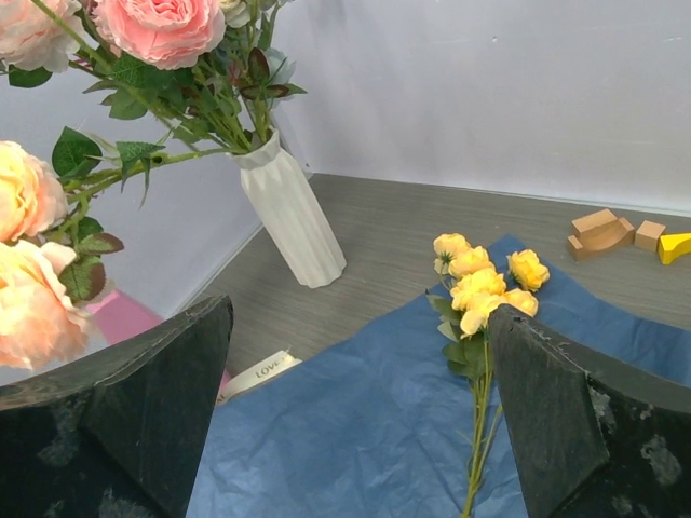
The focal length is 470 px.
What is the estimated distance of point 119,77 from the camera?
1.437ft

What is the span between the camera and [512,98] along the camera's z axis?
620 mm

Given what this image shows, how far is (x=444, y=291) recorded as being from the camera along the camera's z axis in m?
0.621

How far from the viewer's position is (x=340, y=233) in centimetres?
79.4

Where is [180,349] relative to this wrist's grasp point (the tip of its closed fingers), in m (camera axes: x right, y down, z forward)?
(-0.043, 0.004, -0.036)

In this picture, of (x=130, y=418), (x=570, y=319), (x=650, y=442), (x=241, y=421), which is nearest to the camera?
(x=650, y=442)

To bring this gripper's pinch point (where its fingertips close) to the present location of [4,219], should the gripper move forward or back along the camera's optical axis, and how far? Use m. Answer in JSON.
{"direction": "forward", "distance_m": 0.090}

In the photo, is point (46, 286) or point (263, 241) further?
point (263, 241)

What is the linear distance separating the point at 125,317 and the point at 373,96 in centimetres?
49.5

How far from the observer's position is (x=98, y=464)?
0.080 metres

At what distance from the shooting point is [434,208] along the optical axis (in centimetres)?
75.5

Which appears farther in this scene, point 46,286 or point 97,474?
point 46,286

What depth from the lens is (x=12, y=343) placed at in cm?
22.4

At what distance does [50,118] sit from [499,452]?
71.2cm

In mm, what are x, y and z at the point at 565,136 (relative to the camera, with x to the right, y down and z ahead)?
(295, -165, 611)

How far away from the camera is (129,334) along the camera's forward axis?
21.07 inches

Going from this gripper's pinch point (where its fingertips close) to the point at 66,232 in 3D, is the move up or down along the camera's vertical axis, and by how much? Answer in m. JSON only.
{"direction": "up", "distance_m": 0.032}

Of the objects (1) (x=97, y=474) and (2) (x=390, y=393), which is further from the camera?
(2) (x=390, y=393)

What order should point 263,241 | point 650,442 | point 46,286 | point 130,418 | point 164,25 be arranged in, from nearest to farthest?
point 650,442 → point 130,418 → point 46,286 → point 164,25 → point 263,241

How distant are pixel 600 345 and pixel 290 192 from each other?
1.334 feet

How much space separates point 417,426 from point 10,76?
1.670 ft

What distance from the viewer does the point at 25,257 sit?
0.754 ft

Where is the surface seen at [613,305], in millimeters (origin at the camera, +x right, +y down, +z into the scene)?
(308, 54, 518)

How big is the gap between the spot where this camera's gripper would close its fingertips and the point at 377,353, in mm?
450

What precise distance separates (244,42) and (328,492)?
0.464m

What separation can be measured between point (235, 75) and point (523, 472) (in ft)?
1.547

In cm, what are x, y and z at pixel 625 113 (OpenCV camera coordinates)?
(34.0, -17.6, 54.7)
